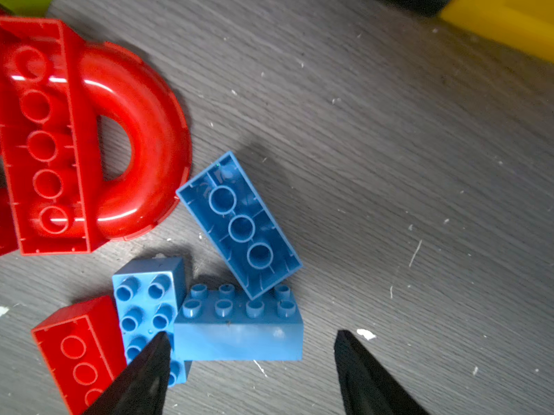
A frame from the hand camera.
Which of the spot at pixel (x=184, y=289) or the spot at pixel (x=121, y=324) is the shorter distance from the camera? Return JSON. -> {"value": "spot at pixel (x=121, y=324)"}
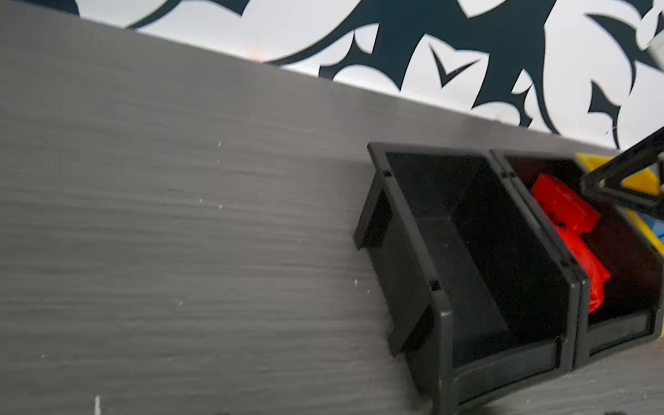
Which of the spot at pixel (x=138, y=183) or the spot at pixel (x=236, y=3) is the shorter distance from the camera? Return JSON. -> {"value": "spot at pixel (x=138, y=183)"}
